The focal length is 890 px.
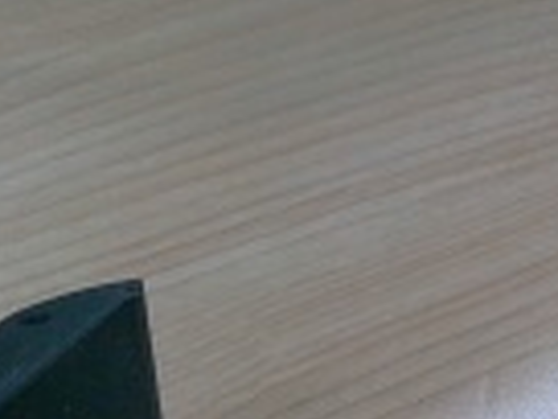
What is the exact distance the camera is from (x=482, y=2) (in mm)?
310

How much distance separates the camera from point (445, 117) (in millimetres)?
264

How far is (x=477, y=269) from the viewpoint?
21.9 cm

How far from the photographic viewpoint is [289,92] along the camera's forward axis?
0.915 feet

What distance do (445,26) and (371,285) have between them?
0.12 metres

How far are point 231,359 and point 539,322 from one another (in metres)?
0.07

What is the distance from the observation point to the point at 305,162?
25.5 cm

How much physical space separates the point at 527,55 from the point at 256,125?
0.299 feet

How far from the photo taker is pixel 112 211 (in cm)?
24.7

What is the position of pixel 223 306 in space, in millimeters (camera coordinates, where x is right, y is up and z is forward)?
(-12, -23, 219)

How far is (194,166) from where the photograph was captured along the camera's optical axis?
0.26 m

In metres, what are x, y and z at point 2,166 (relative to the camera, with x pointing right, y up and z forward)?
(-0.071, 0.011, 0.264)

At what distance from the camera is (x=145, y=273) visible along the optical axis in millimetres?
230

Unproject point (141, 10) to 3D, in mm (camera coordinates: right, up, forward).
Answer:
(-43, 65, 318)

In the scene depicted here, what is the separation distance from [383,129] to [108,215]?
0.257 ft

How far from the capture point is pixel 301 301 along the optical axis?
0.22m

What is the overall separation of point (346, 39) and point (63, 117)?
0.292 feet
